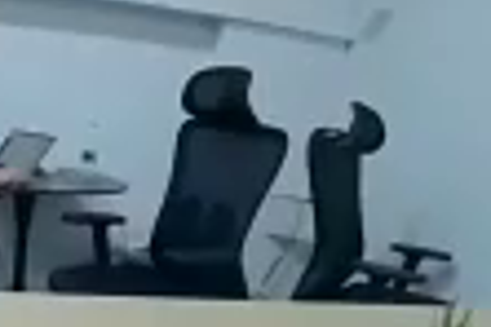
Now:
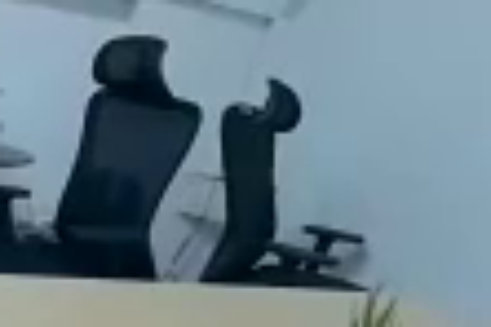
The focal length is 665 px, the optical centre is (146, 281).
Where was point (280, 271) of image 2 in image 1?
[368, 289]
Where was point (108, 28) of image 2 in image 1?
[195, 59]
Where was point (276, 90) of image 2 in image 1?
[360, 113]
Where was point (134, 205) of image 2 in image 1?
[226, 228]
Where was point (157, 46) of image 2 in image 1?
[242, 75]
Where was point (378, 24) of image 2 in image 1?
[457, 43]
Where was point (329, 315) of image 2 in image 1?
out of view
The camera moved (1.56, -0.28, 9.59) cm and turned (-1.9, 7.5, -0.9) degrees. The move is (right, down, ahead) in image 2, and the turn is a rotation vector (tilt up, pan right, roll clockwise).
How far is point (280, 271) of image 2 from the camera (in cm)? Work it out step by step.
In image 1: (368, 289)
Lens distortion: too large to triangulate
Estimated depth ≈ 230.6 cm
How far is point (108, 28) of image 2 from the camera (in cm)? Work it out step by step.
In image 1: (195, 59)
Lens distortion: too large to triangulate
Estimated depth ≈ 278.3 cm
